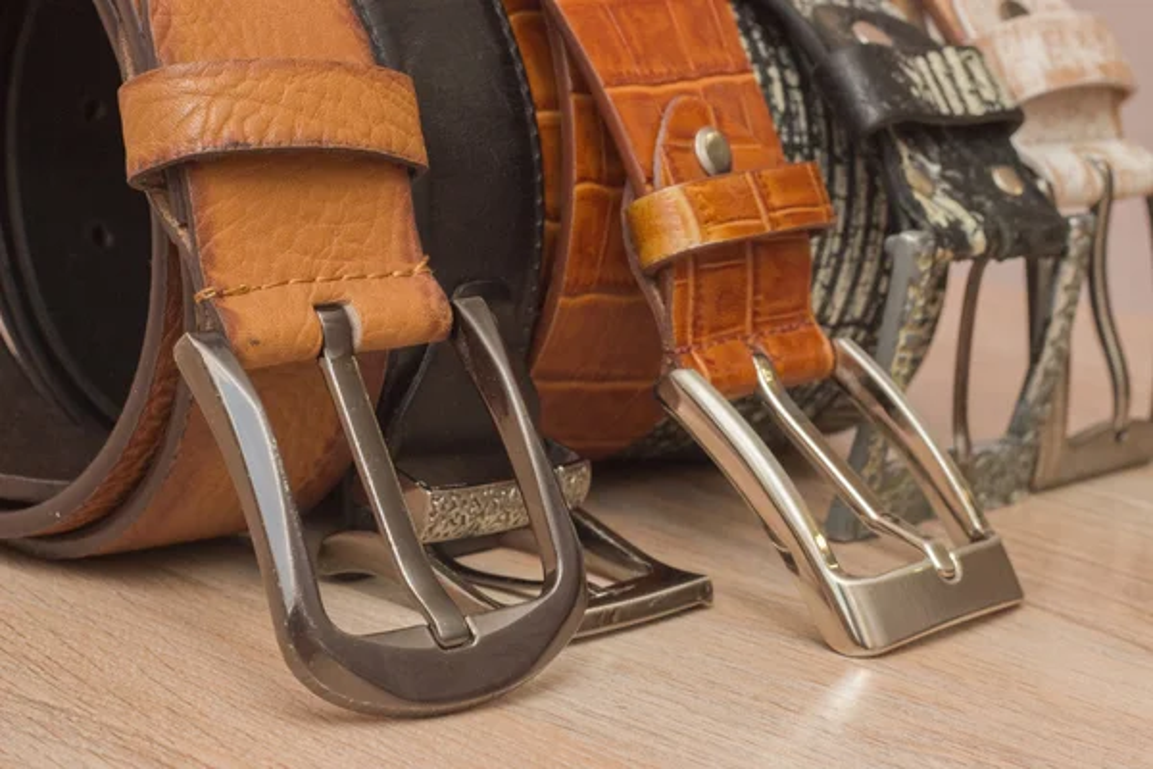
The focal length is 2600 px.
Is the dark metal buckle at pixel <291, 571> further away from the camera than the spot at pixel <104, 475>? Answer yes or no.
no
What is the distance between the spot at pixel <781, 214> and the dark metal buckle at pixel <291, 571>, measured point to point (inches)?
4.4 inches
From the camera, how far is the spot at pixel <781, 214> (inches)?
16.4 inches
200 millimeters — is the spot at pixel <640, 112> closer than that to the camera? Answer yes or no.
no
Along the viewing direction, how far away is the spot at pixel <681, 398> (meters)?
0.400 meters
